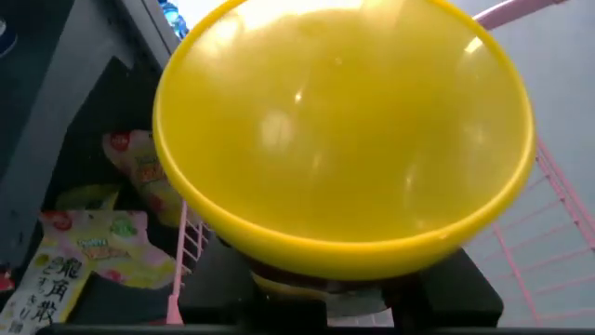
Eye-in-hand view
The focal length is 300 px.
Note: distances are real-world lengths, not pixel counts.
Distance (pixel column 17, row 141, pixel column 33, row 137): 13 mm
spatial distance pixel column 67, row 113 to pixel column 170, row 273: 346 mm
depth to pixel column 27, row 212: 222 mm
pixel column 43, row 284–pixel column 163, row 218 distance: 223 mm
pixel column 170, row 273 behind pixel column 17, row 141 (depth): 311 mm
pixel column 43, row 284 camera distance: 554 mm
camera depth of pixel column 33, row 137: 231 mm
